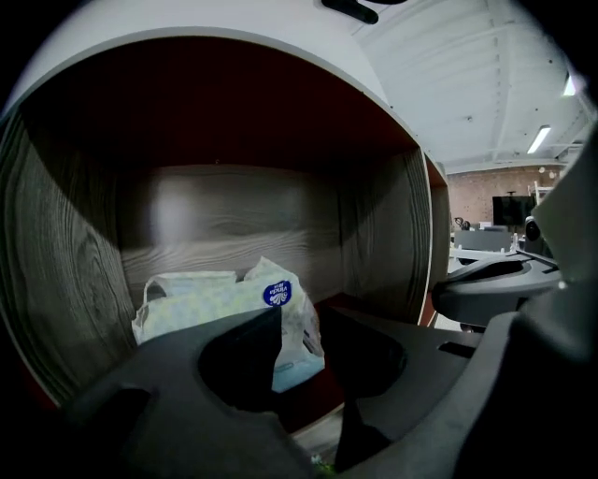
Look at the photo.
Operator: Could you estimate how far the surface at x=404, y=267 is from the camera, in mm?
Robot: Approximately 142mm
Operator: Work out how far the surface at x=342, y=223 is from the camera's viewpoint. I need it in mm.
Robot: Approximately 225mm
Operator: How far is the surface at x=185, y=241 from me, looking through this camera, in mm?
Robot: Approximately 123mm
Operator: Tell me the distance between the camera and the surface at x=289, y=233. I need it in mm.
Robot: Approximately 183mm
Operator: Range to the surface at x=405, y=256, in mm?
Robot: Approximately 139mm
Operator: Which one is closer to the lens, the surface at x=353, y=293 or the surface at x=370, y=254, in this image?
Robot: The surface at x=370, y=254
